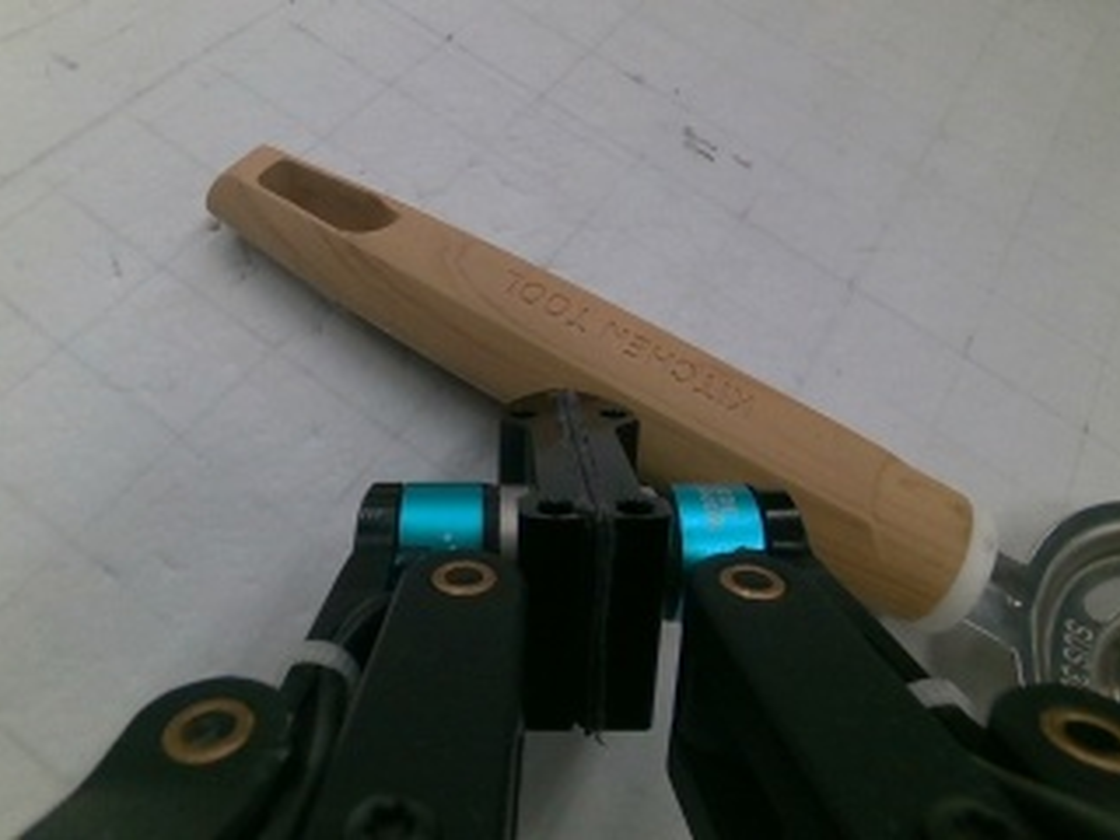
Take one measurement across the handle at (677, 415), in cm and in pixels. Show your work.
Real size: about 12.0 cm
Edge pixels: (233, 169), (986, 587)
Apparent size = sqrt((986 - 233)^2 + (587 - 169)^2) = 861 px
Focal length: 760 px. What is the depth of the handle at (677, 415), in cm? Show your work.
Depth = focal length * real size / apparent size = 760 * 12.0 / 861 = 10.6 cm
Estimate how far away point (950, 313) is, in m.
0.14
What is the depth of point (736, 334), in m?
0.13
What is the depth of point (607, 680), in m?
0.07
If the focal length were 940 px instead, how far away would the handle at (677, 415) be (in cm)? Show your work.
Depth = focal length * real size / apparent size = 940 * 12.0 / 861 = 13.1 cm
